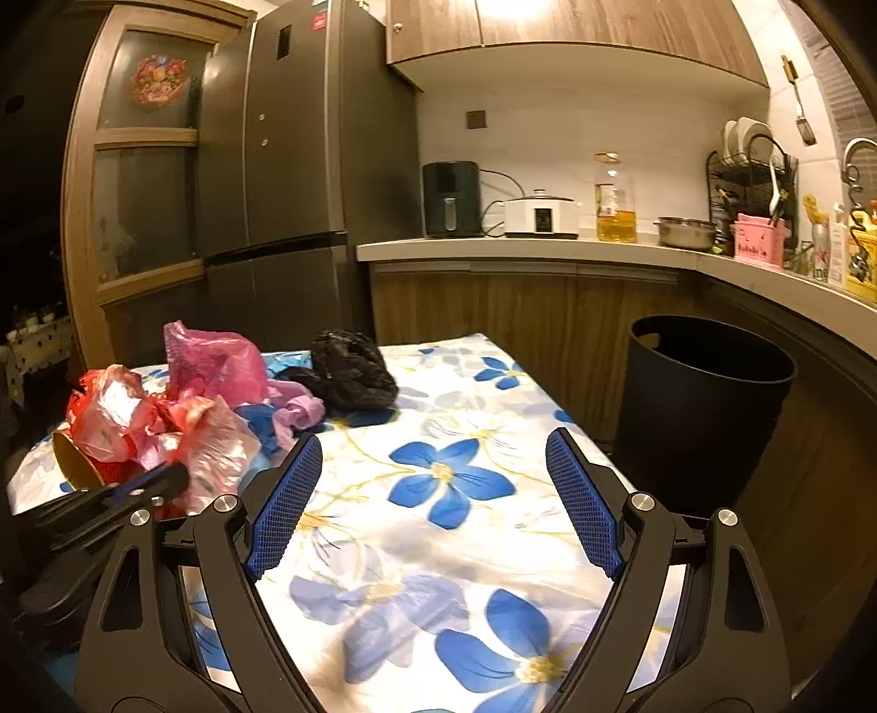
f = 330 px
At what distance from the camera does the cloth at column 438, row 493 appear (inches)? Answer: 9.0 inches
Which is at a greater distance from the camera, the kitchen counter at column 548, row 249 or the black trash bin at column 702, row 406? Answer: the kitchen counter
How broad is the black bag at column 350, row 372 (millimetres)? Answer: 95 millimetres
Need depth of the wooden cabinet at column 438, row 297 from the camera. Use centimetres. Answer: 96.9 centimetres
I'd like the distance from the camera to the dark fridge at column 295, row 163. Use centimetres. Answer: 81.7 centimetres
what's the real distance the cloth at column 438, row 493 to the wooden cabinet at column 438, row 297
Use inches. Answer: 30.8 inches
